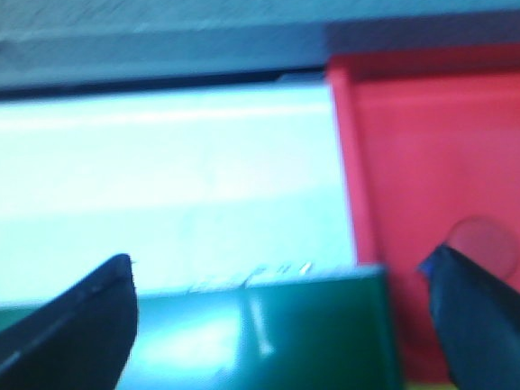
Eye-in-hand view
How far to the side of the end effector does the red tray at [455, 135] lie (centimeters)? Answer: right: 13.3 centimeters
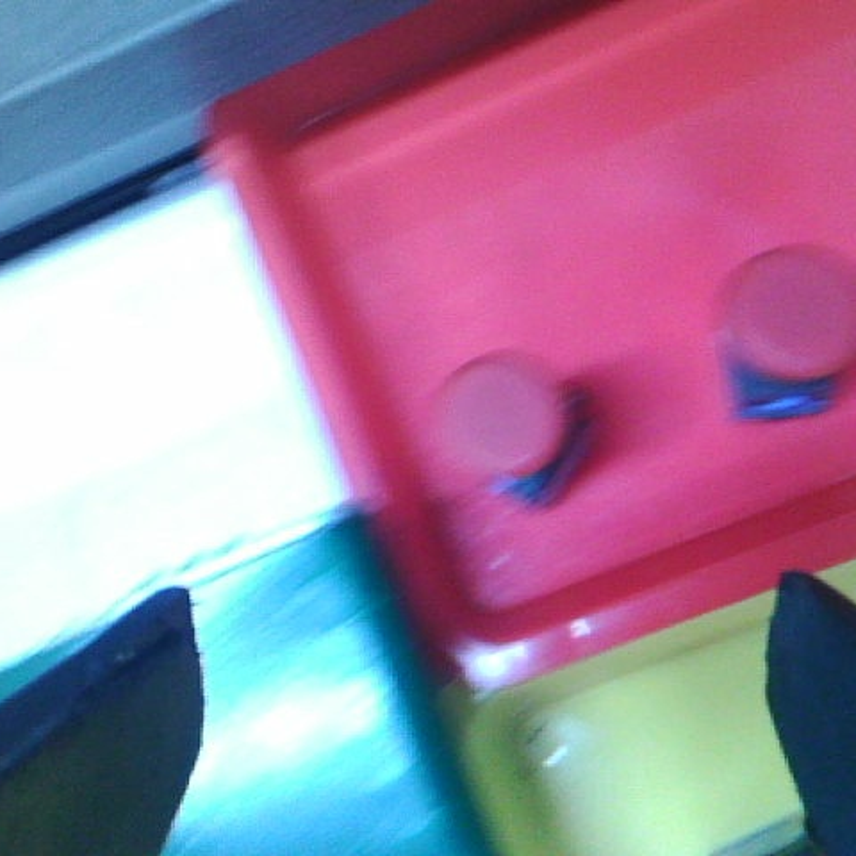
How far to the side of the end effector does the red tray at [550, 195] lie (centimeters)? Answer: right: 2.3 centimeters
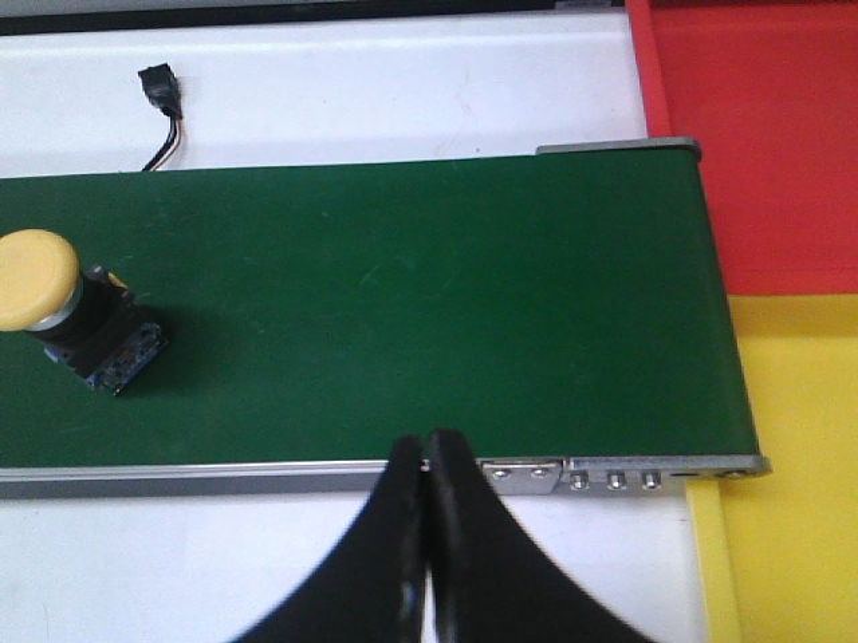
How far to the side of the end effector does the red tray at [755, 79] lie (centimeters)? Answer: right: 20.5 centimeters
